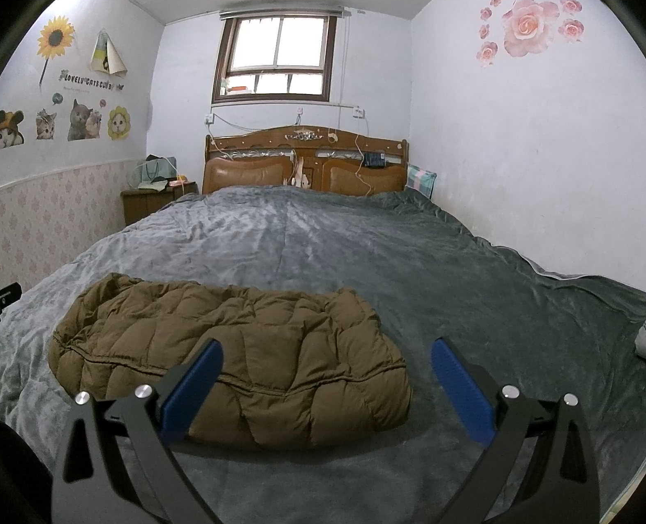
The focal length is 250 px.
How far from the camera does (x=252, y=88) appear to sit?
187.0 centimetres

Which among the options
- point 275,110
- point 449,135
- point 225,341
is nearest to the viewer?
point 225,341

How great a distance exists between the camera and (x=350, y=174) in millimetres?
1982

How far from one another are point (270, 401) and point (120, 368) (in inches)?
6.79

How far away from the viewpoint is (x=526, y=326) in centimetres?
45.4

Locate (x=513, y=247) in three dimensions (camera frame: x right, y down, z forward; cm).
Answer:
(84.6, -6.5, 88.9)

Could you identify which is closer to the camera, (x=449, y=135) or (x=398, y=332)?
(x=398, y=332)

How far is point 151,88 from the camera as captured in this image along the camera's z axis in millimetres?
1639

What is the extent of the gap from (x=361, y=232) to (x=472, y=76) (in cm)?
120.2

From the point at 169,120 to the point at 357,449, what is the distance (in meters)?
2.695

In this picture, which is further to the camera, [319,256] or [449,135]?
[449,135]

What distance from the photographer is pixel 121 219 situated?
168.1cm

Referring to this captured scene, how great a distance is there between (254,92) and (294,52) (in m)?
0.561

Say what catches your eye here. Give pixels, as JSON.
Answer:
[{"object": "window", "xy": [278, 56]}]

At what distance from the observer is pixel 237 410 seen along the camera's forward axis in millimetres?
205

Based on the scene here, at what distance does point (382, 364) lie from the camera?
0.856 feet

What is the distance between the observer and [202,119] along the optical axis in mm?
1852

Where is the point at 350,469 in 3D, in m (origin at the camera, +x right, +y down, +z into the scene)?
(0.029, 0.224, 0.203)
